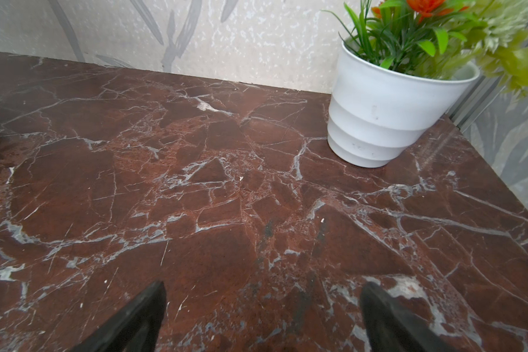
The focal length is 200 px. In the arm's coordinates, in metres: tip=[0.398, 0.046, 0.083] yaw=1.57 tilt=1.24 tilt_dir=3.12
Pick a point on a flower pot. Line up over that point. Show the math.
Flower pot: at (385, 104)
Where the gripper would land: (252, 324)
Gap right in the picture ≈ 0.122 m
Gap up in the picture ≈ 0.147 m
Picture right, in the arm's axes = (cos(yaw), sin(yaw)) = (cos(1.57), sin(1.57)) = (0.001, 1.000)
Picture up, in the arm's axes = (-sin(yaw), cos(yaw)) = (-1.000, 0.001)
Move = gap right × picture right + gap up × picture up = 0.122 × (0.001, 1.000) + 0.147 × (-1.000, 0.001) = (-0.147, 0.122) m
Goal = tip + move = (0.398, 0.046) + (-0.147, 0.122) = (0.251, 0.168) m
Length of the move = √((-0.147)² + 0.122²) = 0.191 m
Lined up already (within 0.02 m)? 0.191 ≥ 0.02, so no
